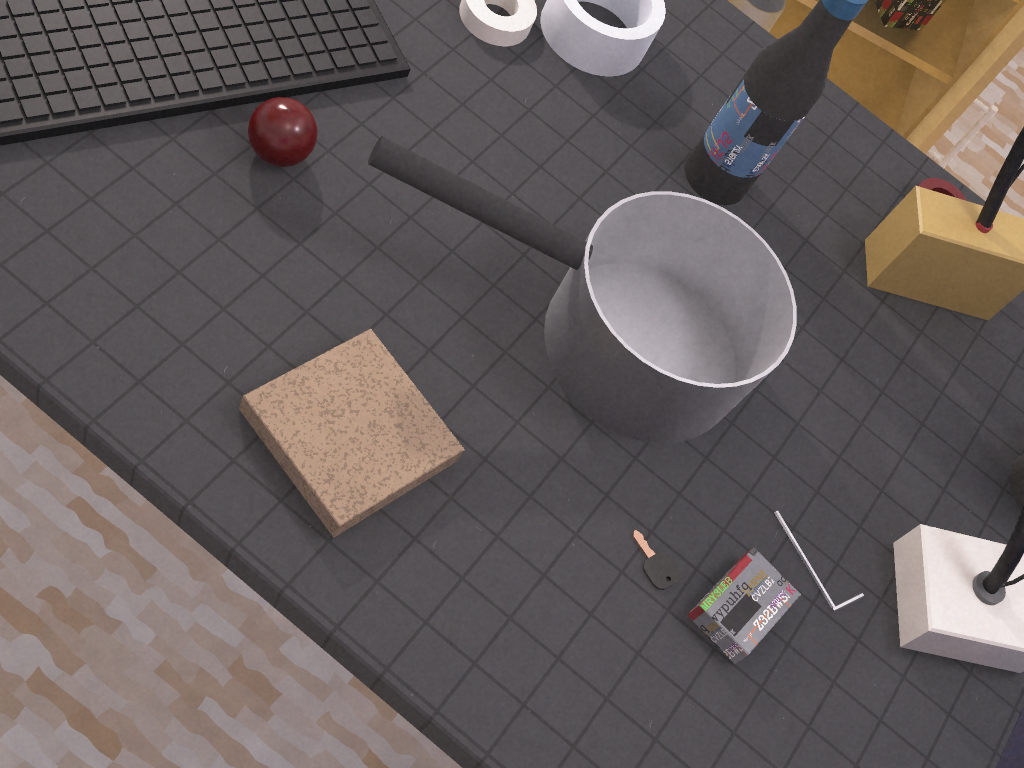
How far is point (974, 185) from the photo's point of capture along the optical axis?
8.026 feet

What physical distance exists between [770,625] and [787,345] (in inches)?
8.00

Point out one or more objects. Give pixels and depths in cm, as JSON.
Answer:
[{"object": "hex key", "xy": [812, 572], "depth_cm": 100.7}, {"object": "box", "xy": [351, 431], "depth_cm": 92.3}]

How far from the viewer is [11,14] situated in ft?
3.316

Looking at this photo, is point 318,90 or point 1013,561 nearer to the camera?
point 1013,561

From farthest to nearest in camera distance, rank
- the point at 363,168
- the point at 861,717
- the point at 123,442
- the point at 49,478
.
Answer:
1. the point at 49,478
2. the point at 363,168
3. the point at 861,717
4. the point at 123,442

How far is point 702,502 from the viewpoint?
1010mm

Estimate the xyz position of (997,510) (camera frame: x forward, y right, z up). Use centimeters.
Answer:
(109.7, 39.7, -10.3)

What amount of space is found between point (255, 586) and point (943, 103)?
5.261 ft

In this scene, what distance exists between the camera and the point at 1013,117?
257.8cm

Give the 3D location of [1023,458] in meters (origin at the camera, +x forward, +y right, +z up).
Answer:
(1.112, 0.424, -0.062)

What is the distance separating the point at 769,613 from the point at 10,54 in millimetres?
687

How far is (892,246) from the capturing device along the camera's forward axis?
1145 millimetres

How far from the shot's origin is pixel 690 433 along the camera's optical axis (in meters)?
1.020

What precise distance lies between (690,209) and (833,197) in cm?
23.7

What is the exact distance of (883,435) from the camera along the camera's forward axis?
43.22 inches

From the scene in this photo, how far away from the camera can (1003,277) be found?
1.144 meters

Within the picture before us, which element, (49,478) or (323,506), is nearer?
(323,506)
